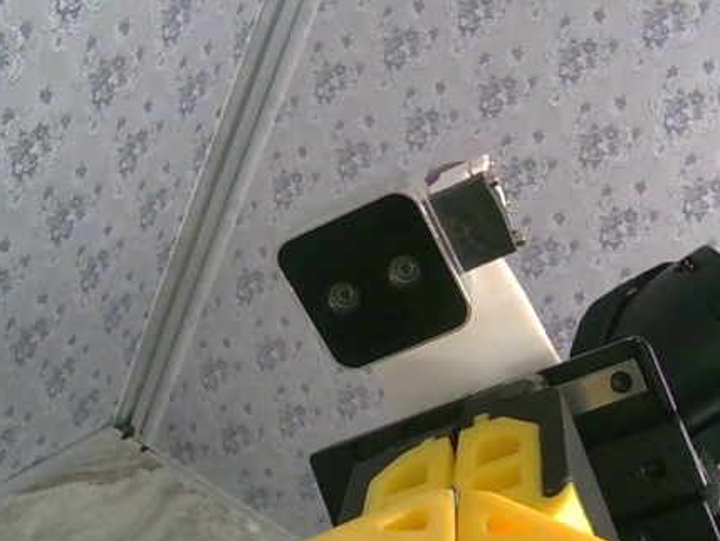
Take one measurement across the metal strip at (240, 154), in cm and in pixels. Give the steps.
Physical size ≈ 5.2 cm
Edges: (212, 144), (257, 161)
Size in pixels = √((257 − 212)² + (161 − 144)²) = 48 px
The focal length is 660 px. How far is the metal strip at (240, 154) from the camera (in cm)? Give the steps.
Depth = focal length × physical size ÷ size in pixels = 660 × 5.2 ÷ 48 = 71.5 cm
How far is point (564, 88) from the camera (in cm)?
66.4
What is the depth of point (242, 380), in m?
0.825
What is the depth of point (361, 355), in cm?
17.5
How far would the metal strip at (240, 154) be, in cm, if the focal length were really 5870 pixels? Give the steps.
Depth = focal length × physical size ÷ size in pixels = 5870 × 5.2 ÷ 48 = 635.9 cm
